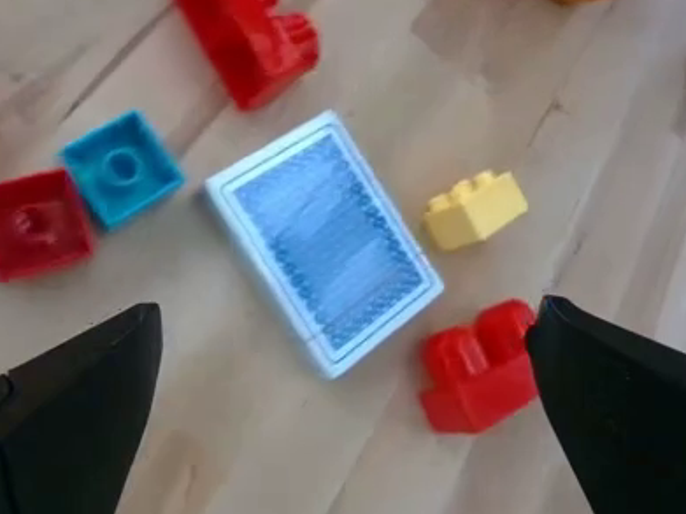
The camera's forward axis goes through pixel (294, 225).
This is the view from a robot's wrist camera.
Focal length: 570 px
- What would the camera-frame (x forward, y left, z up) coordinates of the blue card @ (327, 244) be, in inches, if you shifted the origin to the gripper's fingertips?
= (4.6, -0.1, 0.4)
